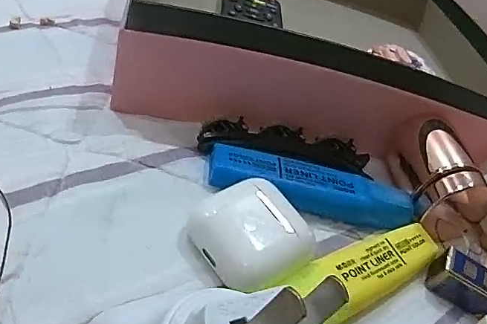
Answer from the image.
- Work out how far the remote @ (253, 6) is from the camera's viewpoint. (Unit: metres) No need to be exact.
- It's roughly 0.29 metres from the lens.
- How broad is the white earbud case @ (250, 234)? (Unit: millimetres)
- Probably around 39 millimetres.
